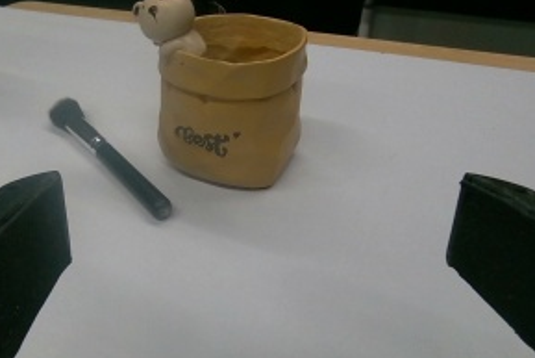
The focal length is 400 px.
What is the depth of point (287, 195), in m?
0.225
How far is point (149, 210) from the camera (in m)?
0.215
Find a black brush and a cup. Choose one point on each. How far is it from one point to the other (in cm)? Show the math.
Black brush: at (111, 164), depth ≈ 24.1 cm
Cup: at (232, 114), depth ≈ 19.8 cm
Gap in the image plane ≈ 7.5 cm
Depth gap = 24.1 - 19.8 = 4.3 cm
Straight-line distance = √(gap in the image plane² + depth gap²) = √(7.5² + 4.3²) = 8.6 cm
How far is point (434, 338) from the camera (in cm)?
15.5
